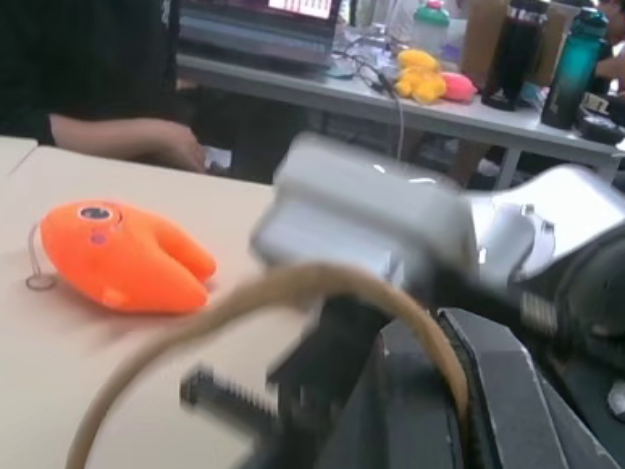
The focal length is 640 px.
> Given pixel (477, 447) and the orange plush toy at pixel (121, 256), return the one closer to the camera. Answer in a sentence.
Comparing pixel (477, 447) and the orange plush toy at pixel (121, 256), the smaller distance from the camera belongs to pixel (477, 447).
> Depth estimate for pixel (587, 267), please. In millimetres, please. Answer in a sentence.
Pixel (587, 267) appears at a camera distance of 223 millimetres.
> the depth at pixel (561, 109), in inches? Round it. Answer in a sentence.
Pixel (561, 109) appears at a camera distance of 45 inches.
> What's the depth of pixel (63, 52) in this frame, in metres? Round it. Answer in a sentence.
Pixel (63, 52) appears at a camera distance of 0.95 metres.
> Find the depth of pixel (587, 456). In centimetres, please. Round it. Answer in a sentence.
The estimated depth of pixel (587, 456) from the camera is 6 centimetres.
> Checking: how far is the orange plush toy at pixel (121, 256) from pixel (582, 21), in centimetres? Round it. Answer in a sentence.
In the real scene, the orange plush toy at pixel (121, 256) and pixel (582, 21) are separated by 96 centimetres, point to point.
